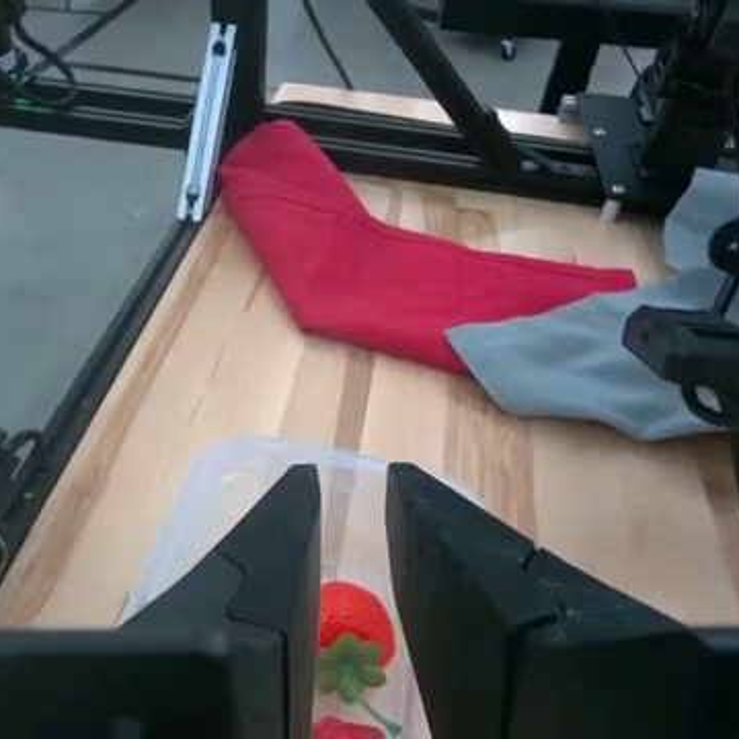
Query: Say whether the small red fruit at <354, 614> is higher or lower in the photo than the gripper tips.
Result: Lower.
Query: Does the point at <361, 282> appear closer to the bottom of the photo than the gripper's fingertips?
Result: No.
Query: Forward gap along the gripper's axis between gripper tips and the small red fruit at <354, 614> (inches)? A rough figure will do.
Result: 4in.
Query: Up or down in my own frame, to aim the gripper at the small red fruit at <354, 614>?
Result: Down.
